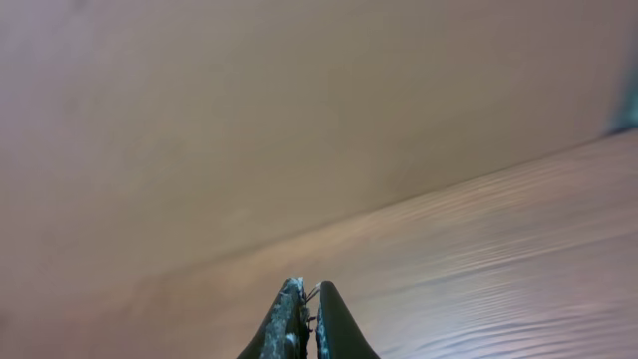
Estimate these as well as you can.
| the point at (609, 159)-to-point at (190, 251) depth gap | 187 millimetres |
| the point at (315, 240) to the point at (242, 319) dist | 206 millimetres |
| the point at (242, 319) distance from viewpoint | 619 millimetres |
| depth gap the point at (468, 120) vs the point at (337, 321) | 449 millimetres |
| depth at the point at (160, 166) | 545 millimetres |
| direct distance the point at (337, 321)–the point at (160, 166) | 549 millimetres |
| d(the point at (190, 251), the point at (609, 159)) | 821 millimetres |
